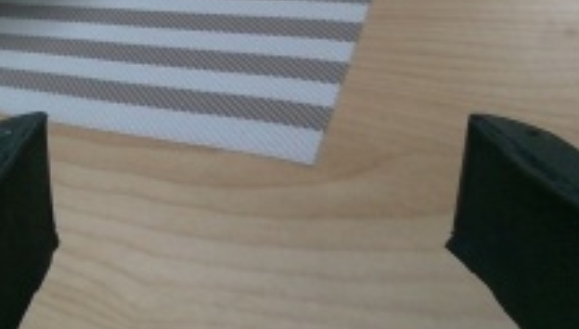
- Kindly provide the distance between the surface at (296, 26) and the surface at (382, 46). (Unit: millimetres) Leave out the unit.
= 38
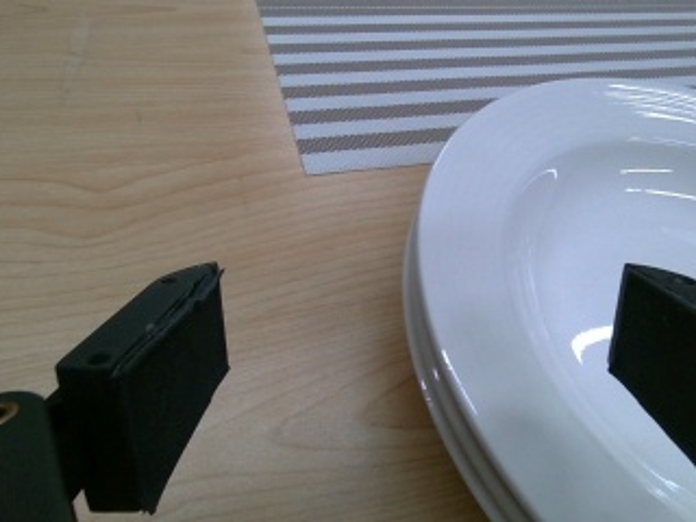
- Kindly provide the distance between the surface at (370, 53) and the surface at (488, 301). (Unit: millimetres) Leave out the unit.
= 215
